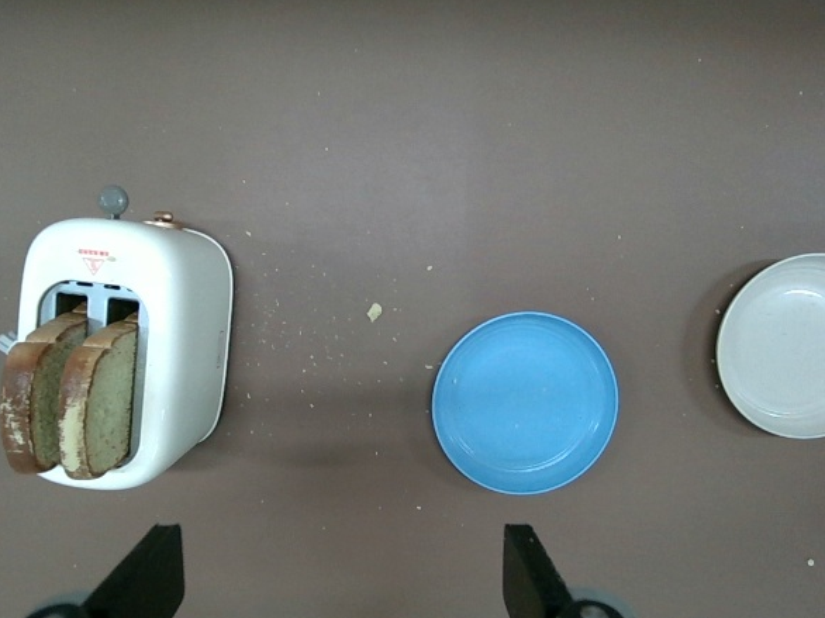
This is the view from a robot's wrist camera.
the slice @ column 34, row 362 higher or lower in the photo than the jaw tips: higher
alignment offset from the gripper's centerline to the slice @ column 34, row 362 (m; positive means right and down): -0.224, -0.022
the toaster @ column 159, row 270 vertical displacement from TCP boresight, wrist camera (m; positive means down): -0.085
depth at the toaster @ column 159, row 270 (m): 0.429
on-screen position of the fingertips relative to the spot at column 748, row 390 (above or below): below
